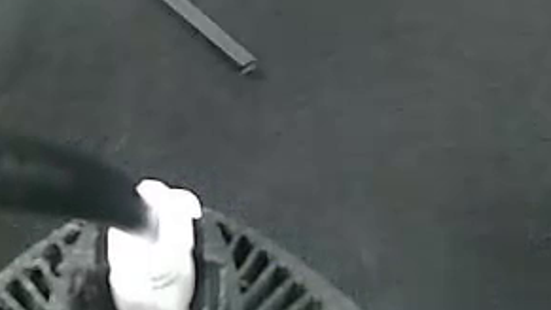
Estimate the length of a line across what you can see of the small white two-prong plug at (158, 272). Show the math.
True size ≈ 1.3 cm
Endpoints: (108, 272), (195, 272)
Size in the image = 195 − 108 = 87 px
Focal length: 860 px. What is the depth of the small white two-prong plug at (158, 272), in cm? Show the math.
Distance = focal length × true size / size in the image = 860 × 1.3 / 87 = 12.9 cm
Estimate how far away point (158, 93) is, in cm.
26.2
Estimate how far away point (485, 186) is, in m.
0.243
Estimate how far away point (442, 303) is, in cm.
23.1
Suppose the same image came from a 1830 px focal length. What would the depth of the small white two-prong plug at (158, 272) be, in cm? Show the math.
Distance = focal length × true size / size in the image = 1830 × 1.3 / 87 = 27.3 cm
